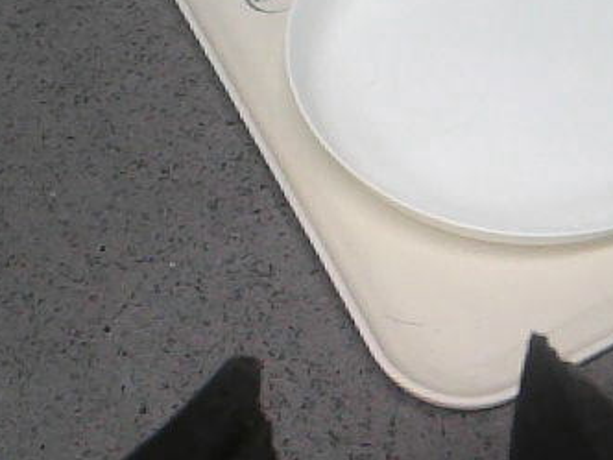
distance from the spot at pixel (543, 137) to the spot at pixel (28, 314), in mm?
Approximately 192 mm
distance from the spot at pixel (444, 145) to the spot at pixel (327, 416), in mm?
Approximately 111 mm
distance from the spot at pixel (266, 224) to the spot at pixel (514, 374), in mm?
Approximately 103 mm
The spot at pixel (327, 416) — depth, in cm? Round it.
Approximately 29 cm
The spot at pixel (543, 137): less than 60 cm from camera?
Yes
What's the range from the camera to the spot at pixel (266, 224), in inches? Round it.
Approximately 13 in
